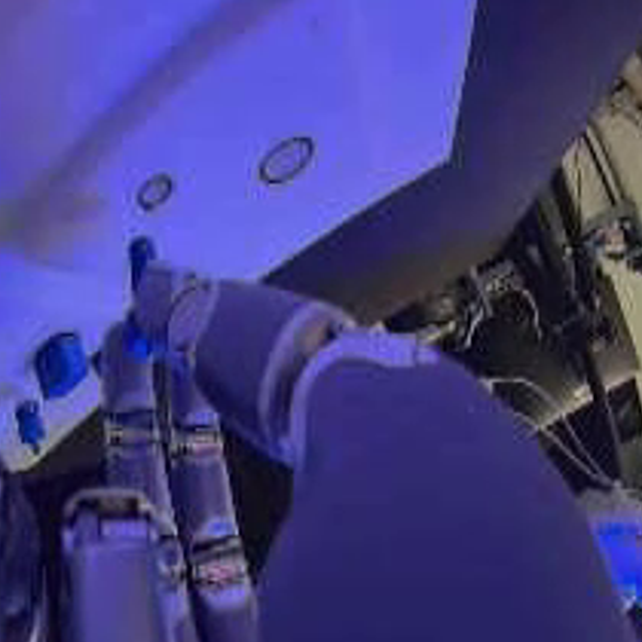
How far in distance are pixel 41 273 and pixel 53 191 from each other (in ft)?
0.111

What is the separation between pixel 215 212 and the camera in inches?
6.40

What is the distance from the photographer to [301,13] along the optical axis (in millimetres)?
107

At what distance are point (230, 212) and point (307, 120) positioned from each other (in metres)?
0.044

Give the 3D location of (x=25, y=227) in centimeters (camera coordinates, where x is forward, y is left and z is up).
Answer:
(10.8, 8.8, 2.8)

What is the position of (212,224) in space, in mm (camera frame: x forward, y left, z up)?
(169, 44, 33)

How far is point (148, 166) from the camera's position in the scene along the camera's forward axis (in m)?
0.119

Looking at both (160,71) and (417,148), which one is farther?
(417,148)

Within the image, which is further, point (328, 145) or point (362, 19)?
point (328, 145)

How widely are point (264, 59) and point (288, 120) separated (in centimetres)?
2.9

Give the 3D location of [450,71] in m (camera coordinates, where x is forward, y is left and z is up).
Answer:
(0.169, -0.055, 0.088)

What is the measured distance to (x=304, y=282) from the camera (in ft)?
1.041

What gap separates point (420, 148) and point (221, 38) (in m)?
0.141

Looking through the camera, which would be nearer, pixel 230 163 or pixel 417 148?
pixel 230 163

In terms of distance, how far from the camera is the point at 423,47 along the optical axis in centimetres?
14.6

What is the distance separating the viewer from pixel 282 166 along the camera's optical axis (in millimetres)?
162

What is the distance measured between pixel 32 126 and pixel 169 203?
0.056 meters

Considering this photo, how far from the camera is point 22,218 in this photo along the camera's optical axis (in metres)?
0.105

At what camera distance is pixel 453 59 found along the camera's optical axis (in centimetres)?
16.1

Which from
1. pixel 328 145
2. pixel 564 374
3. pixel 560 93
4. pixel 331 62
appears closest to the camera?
pixel 331 62

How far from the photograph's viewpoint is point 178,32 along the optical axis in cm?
9.2

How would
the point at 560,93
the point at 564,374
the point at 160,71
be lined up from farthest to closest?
the point at 564,374 > the point at 560,93 > the point at 160,71

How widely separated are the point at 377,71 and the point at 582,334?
1.939ft
